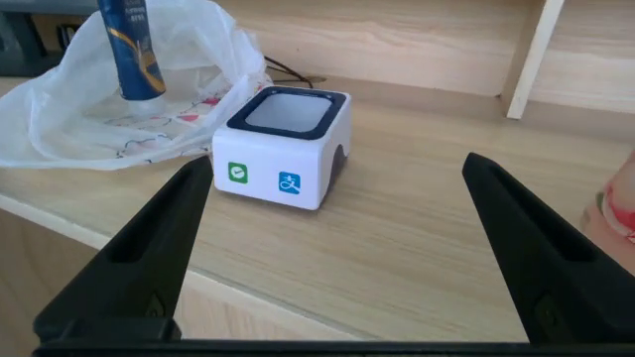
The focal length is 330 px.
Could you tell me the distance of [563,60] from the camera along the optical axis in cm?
46.0

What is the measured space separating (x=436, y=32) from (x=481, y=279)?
43.6 cm

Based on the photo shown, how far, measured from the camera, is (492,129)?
0.42 metres

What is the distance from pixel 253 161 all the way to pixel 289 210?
52 millimetres

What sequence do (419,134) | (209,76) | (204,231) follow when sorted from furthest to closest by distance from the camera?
1. (209,76)
2. (419,134)
3. (204,231)

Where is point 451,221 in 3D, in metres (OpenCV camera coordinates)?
(0.111, 0.036, 0.270)

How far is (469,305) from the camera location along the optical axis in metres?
0.20

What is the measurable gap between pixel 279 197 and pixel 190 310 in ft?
0.36

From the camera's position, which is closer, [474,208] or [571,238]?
[571,238]

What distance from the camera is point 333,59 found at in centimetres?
61.1

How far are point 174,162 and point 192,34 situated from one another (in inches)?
9.48

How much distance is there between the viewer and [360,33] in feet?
1.87

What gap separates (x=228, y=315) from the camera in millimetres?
231

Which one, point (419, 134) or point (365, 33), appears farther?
point (365, 33)

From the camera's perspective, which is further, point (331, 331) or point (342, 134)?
point (342, 134)

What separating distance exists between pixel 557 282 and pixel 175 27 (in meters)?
0.54

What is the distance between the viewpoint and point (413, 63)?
56.0 centimetres

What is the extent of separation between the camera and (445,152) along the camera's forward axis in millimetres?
371

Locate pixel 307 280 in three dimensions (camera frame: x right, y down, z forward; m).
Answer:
(-0.007, 0.068, 0.219)

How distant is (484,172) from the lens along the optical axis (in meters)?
0.11

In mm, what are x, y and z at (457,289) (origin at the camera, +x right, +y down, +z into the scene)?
(92, 72, 213)

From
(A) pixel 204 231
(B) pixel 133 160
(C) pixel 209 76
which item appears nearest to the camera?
(A) pixel 204 231

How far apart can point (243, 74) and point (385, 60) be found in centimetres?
26.4
